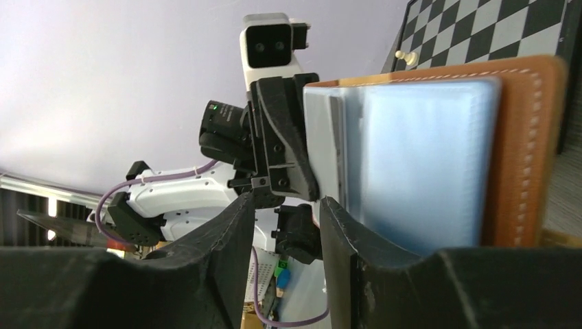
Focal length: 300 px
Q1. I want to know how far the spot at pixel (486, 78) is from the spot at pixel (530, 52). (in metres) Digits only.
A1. 0.269

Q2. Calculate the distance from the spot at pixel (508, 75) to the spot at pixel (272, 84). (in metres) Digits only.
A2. 0.193

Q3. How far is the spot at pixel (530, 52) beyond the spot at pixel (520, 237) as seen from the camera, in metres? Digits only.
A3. 0.190

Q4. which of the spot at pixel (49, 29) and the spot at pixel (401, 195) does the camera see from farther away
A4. spot at pixel (49, 29)

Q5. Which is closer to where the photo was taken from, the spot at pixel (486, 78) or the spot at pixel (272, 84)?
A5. spot at pixel (486, 78)

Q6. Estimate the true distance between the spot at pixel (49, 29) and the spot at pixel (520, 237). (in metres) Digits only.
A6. 0.878

